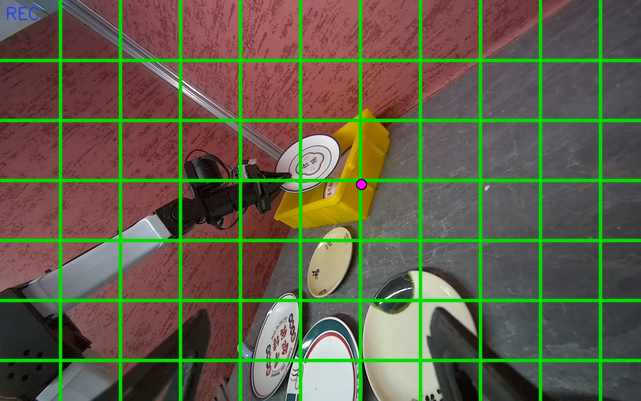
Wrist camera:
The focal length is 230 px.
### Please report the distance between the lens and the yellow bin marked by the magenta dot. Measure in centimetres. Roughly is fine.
48 centimeters

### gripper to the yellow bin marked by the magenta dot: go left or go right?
Right

